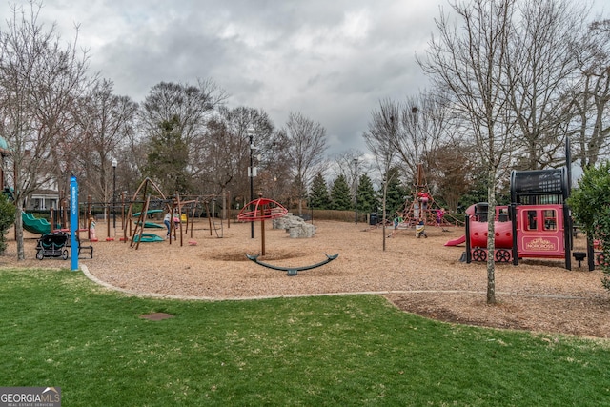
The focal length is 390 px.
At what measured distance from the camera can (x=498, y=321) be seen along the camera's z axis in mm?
5320

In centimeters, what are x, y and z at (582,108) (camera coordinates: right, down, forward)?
(1074, -368, 1506)

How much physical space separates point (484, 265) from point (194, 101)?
115 feet

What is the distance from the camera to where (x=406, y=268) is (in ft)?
32.5

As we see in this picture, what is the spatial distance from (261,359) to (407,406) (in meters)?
1.57

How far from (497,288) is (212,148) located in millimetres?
31517

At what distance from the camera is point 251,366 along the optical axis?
386 cm

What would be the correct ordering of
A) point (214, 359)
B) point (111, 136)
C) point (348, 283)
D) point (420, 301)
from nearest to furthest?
point (214, 359), point (420, 301), point (348, 283), point (111, 136)

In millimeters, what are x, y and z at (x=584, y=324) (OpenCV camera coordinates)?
(3743, 1620, 5215)

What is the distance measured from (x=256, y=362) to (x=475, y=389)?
2041 millimetres

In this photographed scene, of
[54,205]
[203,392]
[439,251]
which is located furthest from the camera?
[54,205]

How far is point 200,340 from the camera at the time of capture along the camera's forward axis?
4.61m

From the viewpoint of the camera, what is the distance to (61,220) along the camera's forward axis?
21.0 meters

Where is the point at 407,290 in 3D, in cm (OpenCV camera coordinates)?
(196, 166, 745)

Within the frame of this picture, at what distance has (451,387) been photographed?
3.39 metres

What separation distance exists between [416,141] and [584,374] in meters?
26.2

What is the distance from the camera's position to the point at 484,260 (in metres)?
10.9

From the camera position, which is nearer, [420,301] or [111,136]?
[420,301]

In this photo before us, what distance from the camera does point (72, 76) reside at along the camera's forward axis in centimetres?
1271

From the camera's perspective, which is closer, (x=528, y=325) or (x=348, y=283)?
(x=528, y=325)

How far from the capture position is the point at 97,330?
5.00m

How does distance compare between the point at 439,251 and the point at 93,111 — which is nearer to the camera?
the point at 439,251

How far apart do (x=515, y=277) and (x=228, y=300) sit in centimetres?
636
